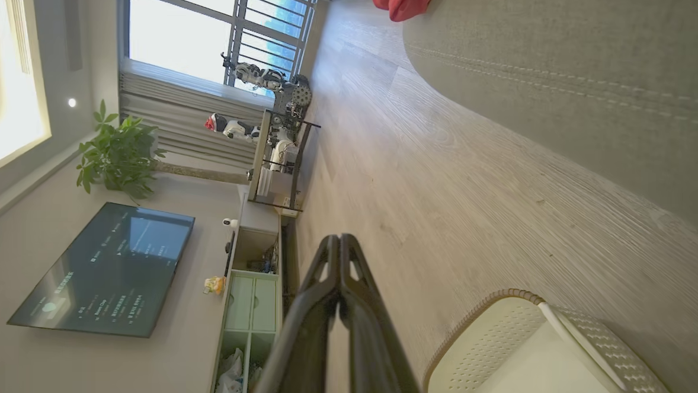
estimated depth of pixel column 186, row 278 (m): 2.19
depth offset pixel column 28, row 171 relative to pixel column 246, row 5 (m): -0.71
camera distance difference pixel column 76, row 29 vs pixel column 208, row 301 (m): 0.49
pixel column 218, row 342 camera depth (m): 1.55
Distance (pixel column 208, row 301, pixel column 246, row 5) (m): 3.08
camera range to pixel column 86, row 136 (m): 3.18
